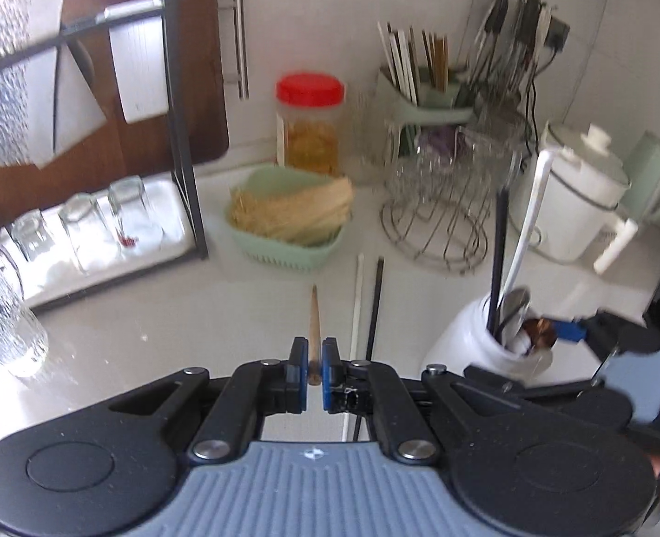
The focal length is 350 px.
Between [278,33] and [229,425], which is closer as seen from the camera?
[229,425]

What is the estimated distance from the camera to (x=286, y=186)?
0.454m

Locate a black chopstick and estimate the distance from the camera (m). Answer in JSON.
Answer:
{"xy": [375, 298], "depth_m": 0.406}

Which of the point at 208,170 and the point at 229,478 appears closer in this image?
the point at 229,478

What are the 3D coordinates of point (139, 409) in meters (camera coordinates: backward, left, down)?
(-0.072, 0.047, 0.035)

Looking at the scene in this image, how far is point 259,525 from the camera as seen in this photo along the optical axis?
0.134 ft

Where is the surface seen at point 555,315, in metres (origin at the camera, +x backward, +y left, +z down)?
(-0.426, -0.328, 0.068)

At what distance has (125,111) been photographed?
250 millimetres

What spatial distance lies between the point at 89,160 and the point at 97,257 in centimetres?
12.2

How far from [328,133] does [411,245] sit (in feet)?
0.630

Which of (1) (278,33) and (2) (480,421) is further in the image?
(1) (278,33)

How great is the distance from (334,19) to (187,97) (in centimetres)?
24.7

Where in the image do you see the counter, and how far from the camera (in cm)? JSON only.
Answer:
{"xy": [177, 326], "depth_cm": 34.9}

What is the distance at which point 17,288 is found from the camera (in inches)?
11.39

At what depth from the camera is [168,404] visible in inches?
2.80

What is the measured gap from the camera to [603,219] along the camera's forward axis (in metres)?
0.420

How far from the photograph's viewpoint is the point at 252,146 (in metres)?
0.527

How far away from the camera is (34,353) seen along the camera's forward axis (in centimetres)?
27.3

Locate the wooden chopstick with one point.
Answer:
(315, 326)

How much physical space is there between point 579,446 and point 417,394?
4.8cm
